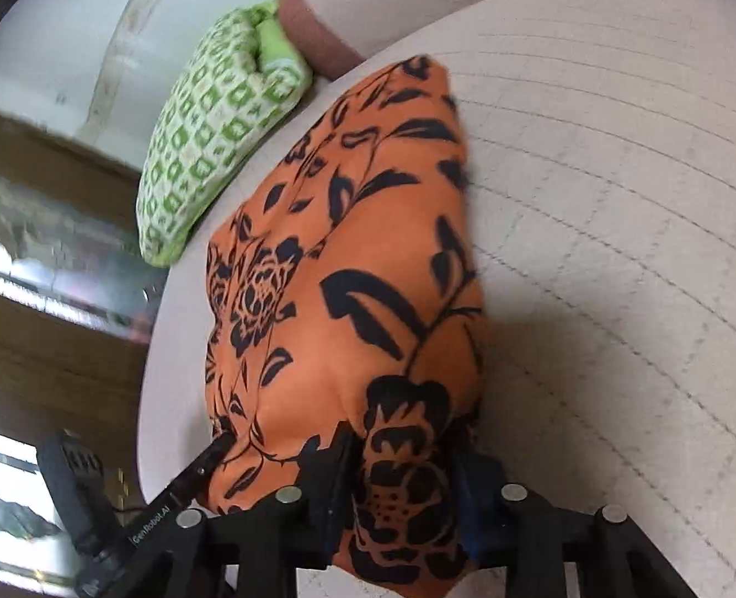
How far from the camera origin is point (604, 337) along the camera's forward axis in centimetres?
10.1

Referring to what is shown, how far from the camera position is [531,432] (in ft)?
0.344

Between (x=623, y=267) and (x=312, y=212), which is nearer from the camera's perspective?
(x=623, y=267)

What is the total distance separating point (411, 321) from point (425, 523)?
2.51 inches

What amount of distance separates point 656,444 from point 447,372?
7.6cm

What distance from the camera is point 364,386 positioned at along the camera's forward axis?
10.1 centimetres

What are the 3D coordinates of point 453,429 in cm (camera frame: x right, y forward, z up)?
(2.7, 9.9, -4.1)

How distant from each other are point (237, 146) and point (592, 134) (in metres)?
0.515

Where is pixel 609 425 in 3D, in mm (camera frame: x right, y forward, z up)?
(80, 86, -40)

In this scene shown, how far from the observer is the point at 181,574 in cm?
4.2

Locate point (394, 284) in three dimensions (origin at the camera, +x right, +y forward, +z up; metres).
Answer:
(0.009, 0.112, 0.005)

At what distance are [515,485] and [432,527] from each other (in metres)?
0.032

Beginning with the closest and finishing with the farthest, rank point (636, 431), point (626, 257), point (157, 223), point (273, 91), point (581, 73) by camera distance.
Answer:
1. point (636, 431)
2. point (626, 257)
3. point (581, 73)
4. point (273, 91)
5. point (157, 223)

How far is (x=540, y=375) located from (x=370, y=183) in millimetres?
105

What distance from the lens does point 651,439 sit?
0.237 ft

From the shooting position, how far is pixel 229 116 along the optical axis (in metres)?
0.447

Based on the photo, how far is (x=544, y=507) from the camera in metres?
0.060

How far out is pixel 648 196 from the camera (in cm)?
10.3

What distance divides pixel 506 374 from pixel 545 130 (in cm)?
13.8

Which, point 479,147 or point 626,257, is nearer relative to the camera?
point 626,257

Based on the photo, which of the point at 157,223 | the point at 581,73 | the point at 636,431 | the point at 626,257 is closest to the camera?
the point at 636,431

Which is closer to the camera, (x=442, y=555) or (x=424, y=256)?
(x=442, y=555)

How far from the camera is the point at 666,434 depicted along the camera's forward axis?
0.227ft
